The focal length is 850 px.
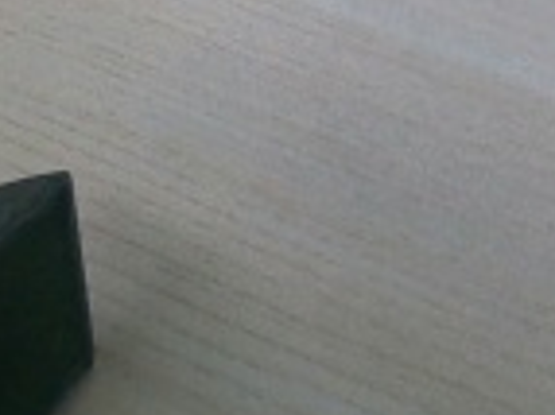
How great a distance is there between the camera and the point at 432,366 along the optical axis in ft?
0.316

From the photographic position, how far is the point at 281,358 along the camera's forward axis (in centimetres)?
9.9

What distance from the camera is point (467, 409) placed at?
0.307 feet

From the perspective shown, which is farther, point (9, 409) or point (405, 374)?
point (405, 374)

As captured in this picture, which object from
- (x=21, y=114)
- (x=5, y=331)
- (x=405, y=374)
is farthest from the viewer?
(x=21, y=114)

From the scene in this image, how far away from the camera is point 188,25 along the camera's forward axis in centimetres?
12.0

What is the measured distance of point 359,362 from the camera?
0.098 metres

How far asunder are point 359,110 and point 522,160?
0.022 metres

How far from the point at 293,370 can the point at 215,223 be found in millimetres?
21

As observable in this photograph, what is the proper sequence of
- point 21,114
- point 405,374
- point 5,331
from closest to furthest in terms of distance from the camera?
1. point 5,331
2. point 405,374
3. point 21,114

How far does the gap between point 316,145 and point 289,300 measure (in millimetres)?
21

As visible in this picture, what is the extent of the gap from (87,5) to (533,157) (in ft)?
0.217

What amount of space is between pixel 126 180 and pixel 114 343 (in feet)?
0.069

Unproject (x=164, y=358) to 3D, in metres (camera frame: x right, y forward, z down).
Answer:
(-0.012, 0.102, 0.017)

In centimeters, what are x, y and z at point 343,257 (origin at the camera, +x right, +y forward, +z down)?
(0.8, 10.3, 0.6)

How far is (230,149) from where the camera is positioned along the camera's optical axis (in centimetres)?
11.1

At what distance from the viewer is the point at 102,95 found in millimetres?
117

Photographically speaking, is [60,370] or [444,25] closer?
[60,370]

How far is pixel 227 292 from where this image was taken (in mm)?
104

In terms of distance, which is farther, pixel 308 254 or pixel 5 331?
pixel 308 254

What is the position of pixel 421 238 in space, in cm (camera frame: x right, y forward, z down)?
(1.8, 10.2, 0.4)

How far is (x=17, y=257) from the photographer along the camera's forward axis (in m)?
0.074

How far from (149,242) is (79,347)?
0.051 ft
